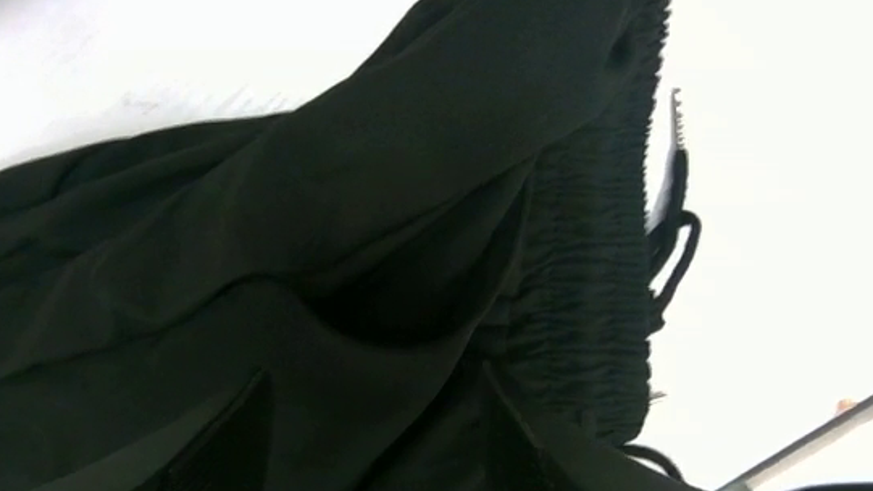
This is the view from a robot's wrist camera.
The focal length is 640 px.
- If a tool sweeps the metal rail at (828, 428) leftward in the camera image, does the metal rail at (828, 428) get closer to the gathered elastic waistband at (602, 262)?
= yes
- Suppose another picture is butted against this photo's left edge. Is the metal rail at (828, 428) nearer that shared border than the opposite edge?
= no
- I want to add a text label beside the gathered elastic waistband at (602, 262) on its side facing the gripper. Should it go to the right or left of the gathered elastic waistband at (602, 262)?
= left
